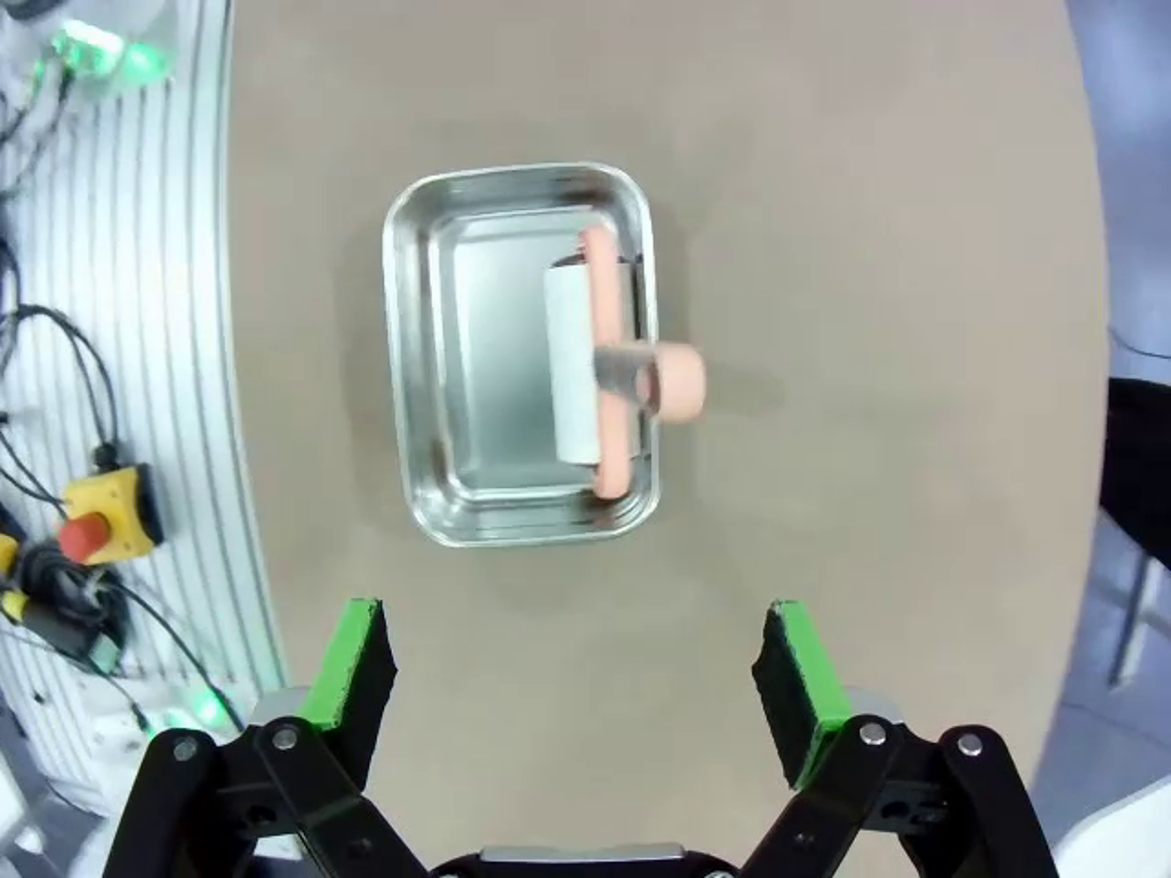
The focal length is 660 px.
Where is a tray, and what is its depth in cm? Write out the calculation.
Pixel: (472, 238)
Edges: (512, 166), (537, 542)
Size in pixels = sqrt((537 - 512)^2 + (542 - 166)^2) = 377 px
Actual size ≈ 18.6 cm
Distance = focal length * actual size / size in pixels = 660 * 18.6 / 377 = 32.6 cm
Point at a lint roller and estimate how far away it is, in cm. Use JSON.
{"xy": [595, 324], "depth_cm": 31.1}
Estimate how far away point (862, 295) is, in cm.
36.7
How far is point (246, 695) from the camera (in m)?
0.567
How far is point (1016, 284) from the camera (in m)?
0.367
